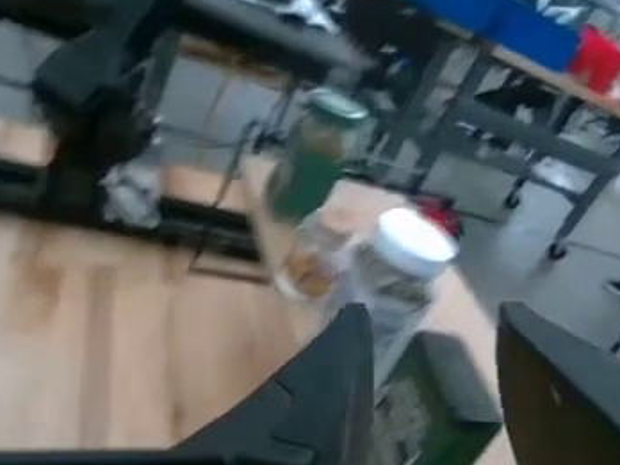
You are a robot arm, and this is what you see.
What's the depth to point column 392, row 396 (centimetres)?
About 28.7 cm.
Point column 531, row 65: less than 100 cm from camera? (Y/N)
N
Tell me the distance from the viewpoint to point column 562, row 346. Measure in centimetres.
8.1 cm or so.
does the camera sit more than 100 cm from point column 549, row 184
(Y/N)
Y
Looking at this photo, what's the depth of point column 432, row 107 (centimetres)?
Close to 298.3 cm.
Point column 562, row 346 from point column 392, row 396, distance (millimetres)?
Looks like 216 mm.
